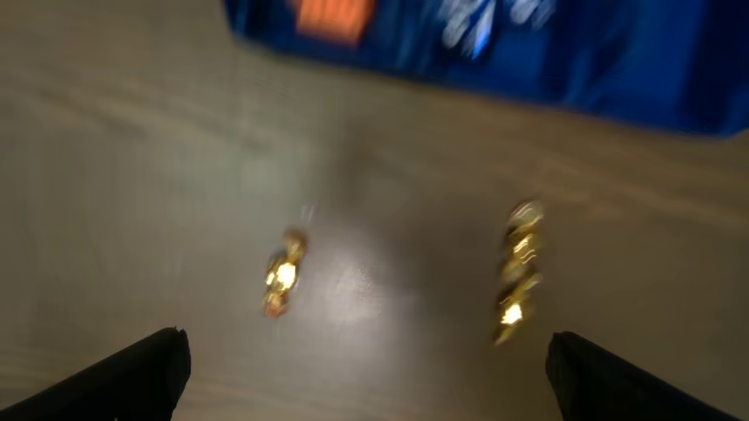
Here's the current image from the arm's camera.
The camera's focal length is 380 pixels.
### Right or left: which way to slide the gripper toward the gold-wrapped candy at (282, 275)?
Left, no doubt.

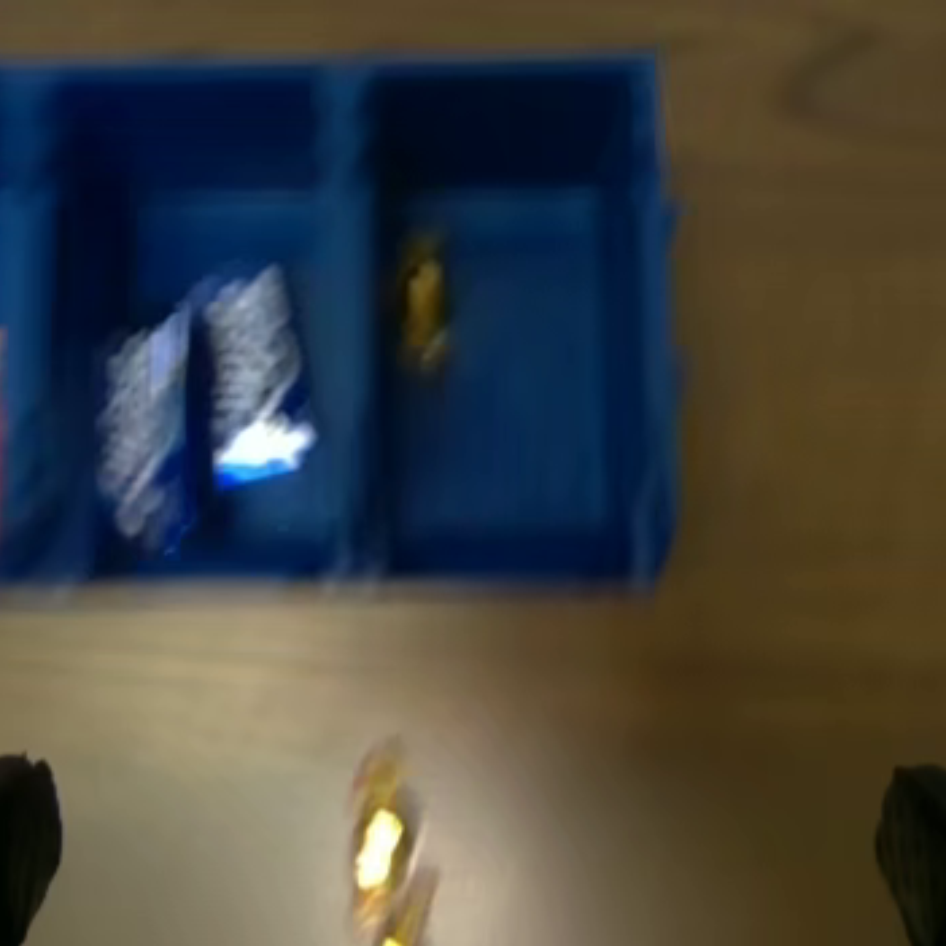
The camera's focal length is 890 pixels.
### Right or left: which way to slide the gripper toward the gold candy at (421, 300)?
Left, no doubt.

